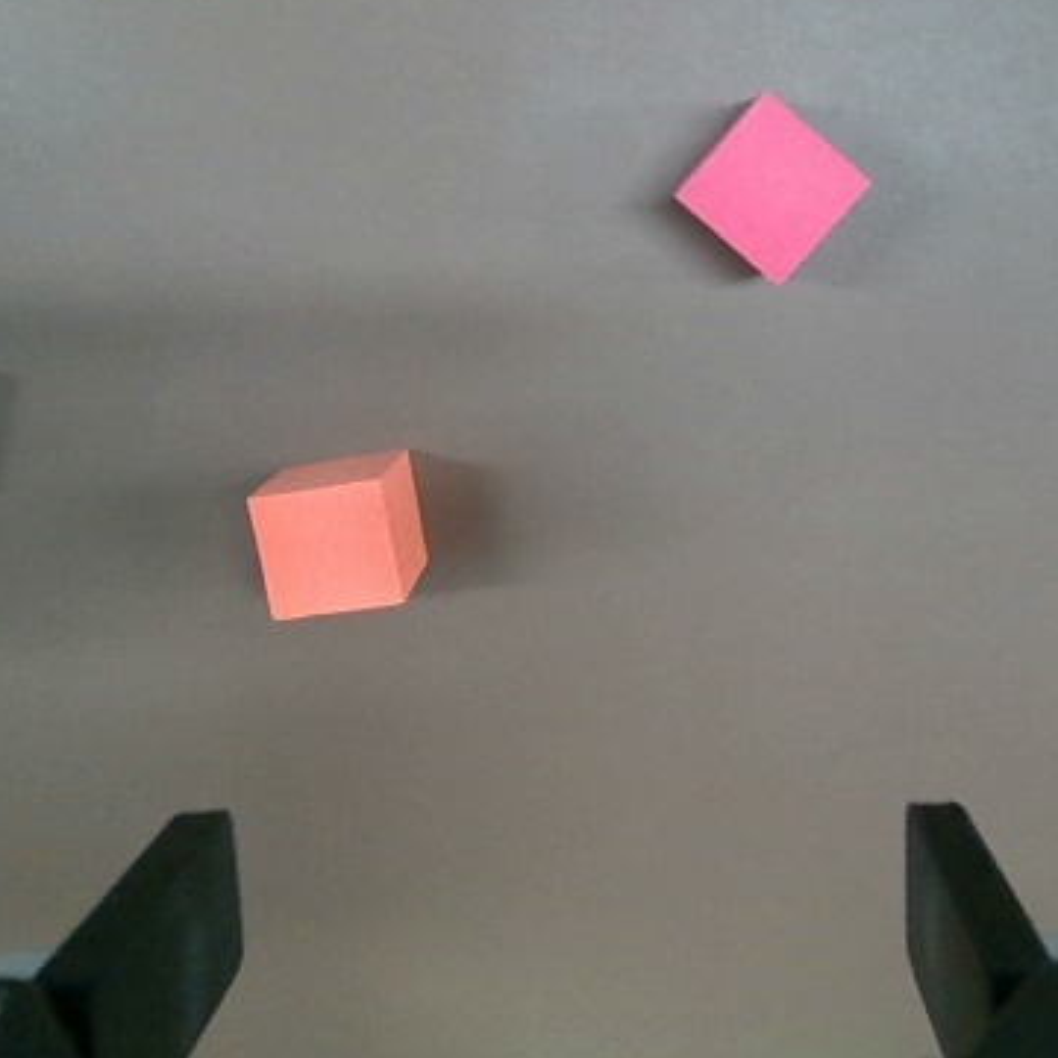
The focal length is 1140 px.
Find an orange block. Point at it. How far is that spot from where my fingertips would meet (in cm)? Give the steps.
Where the fingertips would meet: pixel (576, 821), depth ≈ 16.4 cm
Orange block: pixel (333, 521), depth ≈ 50.8 cm
Forward = object depth − fingertip depth = 50.8 − 16.4 = 34.4 cm
Right of the fingertips ≈ -13.1 cm
Down from the fingertips ≈ -0.9 cm
Total distance = √(forward² + right² + down²) = √(34.4² + (-13.1)² + (-0.9)²) = 36.8 cm
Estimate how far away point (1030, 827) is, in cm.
60.1
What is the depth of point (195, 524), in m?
0.570
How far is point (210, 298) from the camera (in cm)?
54.7
